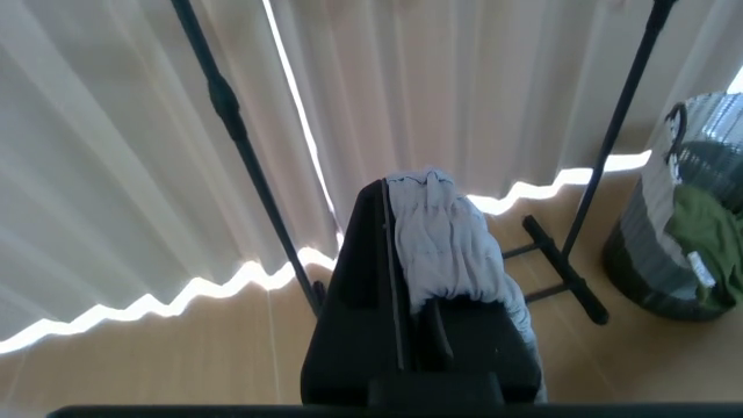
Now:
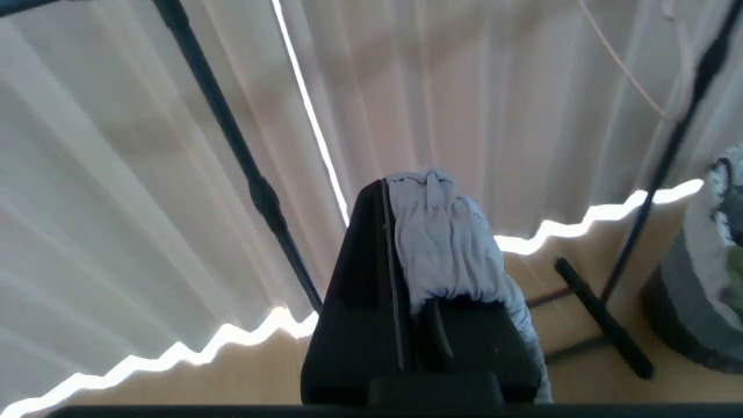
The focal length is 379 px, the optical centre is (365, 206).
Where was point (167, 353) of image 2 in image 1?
[136, 304]
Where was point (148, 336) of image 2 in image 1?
[116, 286]
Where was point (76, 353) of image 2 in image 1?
[43, 299]
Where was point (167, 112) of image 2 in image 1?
[130, 32]
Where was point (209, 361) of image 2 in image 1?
[178, 313]
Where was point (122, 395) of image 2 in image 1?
[89, 342]
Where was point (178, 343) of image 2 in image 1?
[147, 294]
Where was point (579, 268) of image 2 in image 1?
[546, 226]
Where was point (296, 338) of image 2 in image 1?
[267, 290]
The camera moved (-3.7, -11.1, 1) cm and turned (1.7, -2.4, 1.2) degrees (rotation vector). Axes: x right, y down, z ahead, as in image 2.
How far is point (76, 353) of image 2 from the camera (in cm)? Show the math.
Same point in image 1: (43, 299)
Lens distortion: small
Corrected for the turn = (43, 299) rotated by (-1.7, 2.4, -1.2) degrees = (69, 314)
Disparity in y = 314 - 353 = -39 px
Pixels from centre = 314 - 206 = 108 px
Depth = (focal length × move down - pixels from centre × move ahead) / disparity = (379 × (-11.1) - 108 × 1) / (-39) = (-4206.9 - 108) / (-39) = -4314.9 / (-39) = 110.6 cm
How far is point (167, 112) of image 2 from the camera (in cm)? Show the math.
Same point in image 1: (130, 32)
Lens distortion: small
Corrected for the turn = (130, 32) rotated by (-1.7, 2.4, -1.2) degrees = (151, 54)
Disparity in y = 54 - 112 = -58 px
Pixels from centre = 54 - 206 = -152 px
Depth = (focal length × move down - pixels from centre × move ahead) / disparity = (379 × (-11.1) - (-152) × 1) / (-58) = (-4206.9 - (-152)) / (-58) = -4054.9 / (-58) = 69.9 cm
